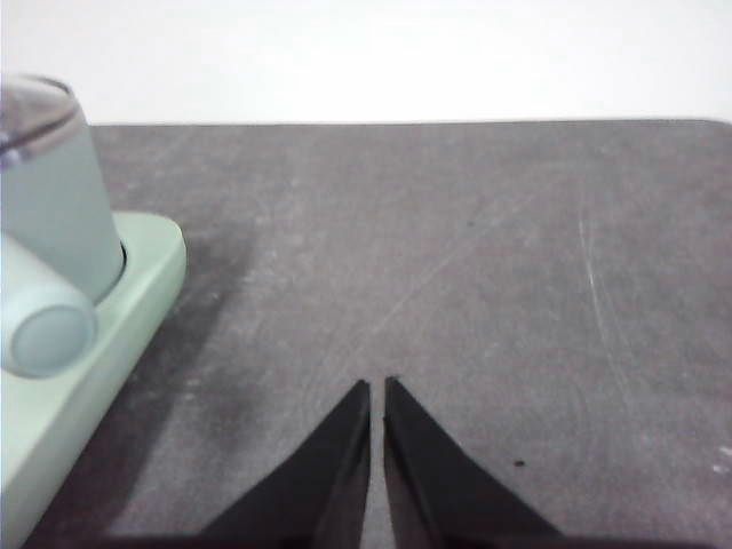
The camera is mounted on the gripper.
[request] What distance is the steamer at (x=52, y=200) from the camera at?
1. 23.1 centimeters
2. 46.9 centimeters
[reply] 1
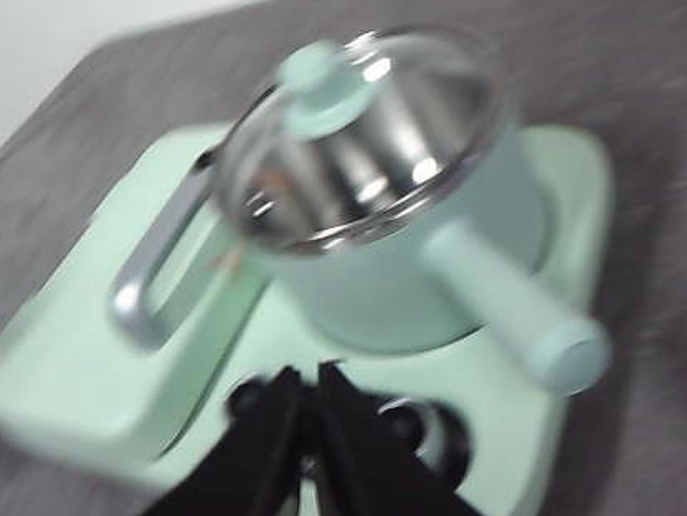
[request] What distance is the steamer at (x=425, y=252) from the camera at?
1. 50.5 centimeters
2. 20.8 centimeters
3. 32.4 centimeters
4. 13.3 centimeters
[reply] 3
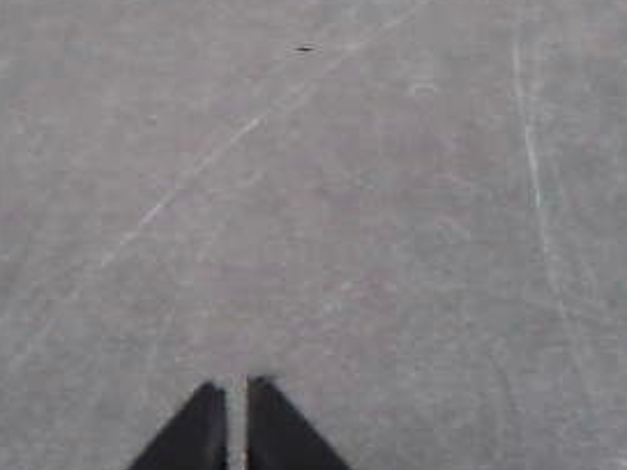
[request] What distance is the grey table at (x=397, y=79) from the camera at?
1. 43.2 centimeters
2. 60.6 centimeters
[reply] 1
